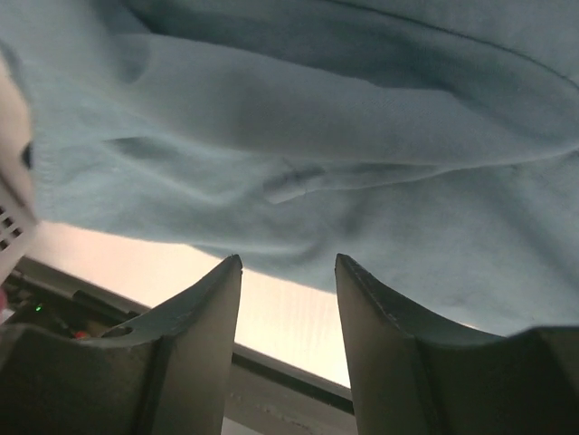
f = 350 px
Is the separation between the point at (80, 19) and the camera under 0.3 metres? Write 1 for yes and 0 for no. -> 1
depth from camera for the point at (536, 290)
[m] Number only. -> 0.135
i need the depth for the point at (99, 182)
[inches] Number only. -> 7.9
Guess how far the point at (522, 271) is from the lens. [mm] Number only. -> 134
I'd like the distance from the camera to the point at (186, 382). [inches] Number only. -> 2.8
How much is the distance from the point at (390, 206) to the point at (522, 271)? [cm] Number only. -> 5.5
